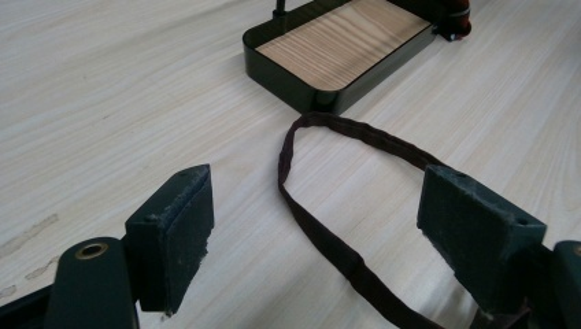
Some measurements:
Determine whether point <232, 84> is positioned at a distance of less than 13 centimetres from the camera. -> No
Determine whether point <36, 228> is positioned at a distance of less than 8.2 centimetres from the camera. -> No
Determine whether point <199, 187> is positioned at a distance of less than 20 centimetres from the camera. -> Yes
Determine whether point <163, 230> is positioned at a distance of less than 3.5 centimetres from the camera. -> No
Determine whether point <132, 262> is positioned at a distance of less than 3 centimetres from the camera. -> No
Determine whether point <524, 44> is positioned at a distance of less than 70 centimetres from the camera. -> Yes
